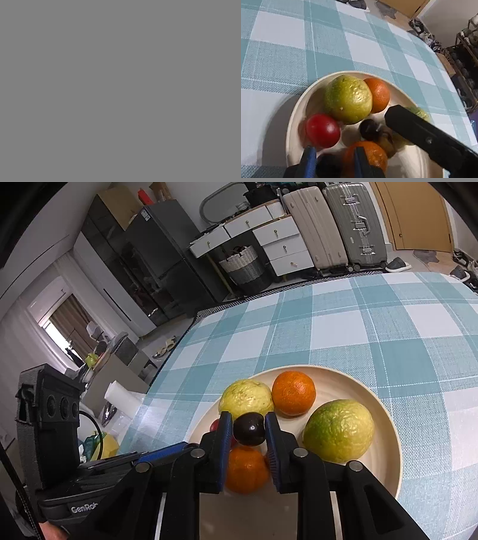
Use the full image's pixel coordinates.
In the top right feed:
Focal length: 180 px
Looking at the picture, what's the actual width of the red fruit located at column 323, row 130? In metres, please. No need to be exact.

0.03 meters

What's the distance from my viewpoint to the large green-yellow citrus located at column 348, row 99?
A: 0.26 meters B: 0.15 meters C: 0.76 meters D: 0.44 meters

B: 0.15 meters

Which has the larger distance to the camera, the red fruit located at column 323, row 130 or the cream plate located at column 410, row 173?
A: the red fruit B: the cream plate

B: the cream plate

